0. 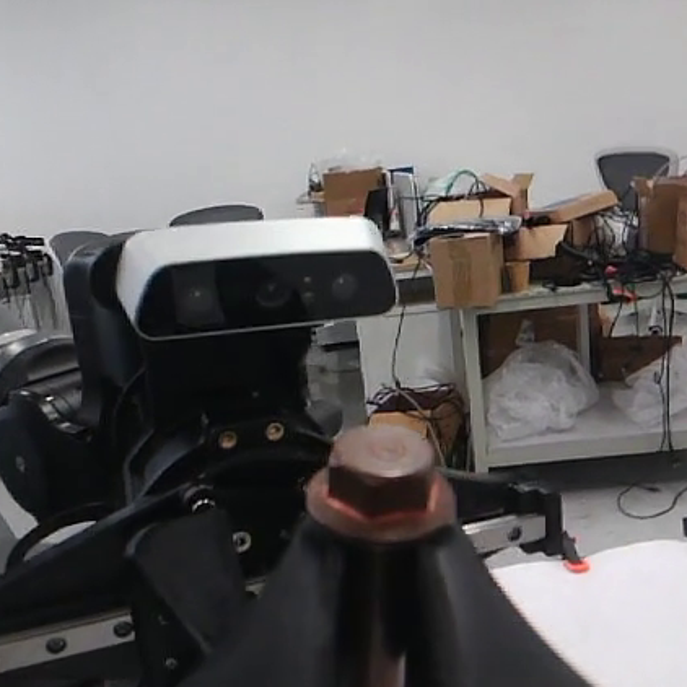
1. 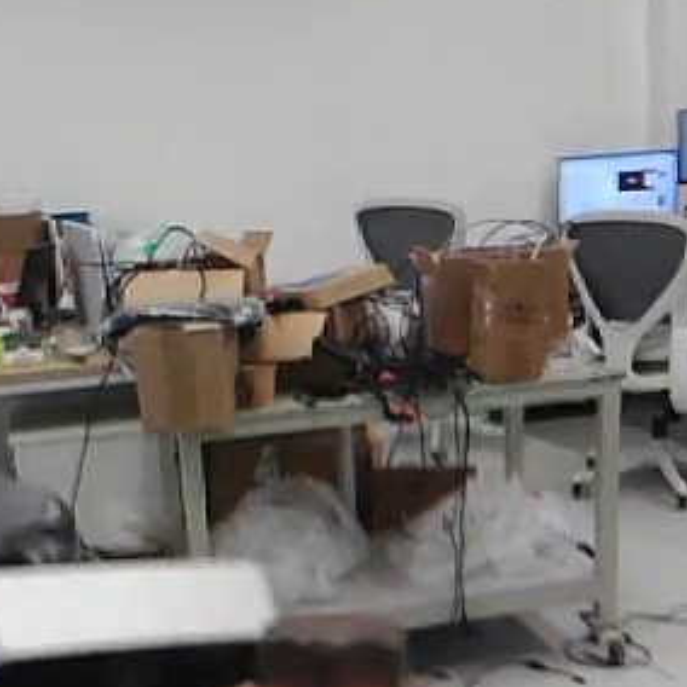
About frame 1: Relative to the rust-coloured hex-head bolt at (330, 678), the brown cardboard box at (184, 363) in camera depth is farther.
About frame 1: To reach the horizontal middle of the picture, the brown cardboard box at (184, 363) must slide right.
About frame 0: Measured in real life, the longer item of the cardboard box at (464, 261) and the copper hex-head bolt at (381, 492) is the cardboard box.
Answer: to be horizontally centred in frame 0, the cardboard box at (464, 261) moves left.
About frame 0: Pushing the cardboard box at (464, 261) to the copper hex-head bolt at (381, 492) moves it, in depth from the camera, closer
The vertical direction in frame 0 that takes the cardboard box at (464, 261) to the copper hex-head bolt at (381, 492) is down.
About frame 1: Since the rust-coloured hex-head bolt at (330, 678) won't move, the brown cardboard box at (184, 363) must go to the right in the image to meet it.
